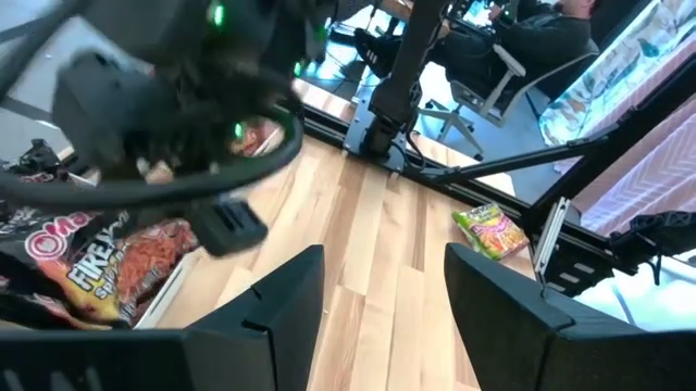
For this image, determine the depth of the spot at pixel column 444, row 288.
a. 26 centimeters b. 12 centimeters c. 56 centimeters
c

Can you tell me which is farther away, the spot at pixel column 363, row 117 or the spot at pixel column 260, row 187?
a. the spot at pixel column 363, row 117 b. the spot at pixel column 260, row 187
a

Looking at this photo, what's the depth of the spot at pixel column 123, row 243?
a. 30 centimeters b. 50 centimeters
a

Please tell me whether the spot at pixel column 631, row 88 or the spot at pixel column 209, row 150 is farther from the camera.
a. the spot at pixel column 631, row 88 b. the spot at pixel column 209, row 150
a

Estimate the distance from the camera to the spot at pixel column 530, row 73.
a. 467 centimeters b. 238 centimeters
b

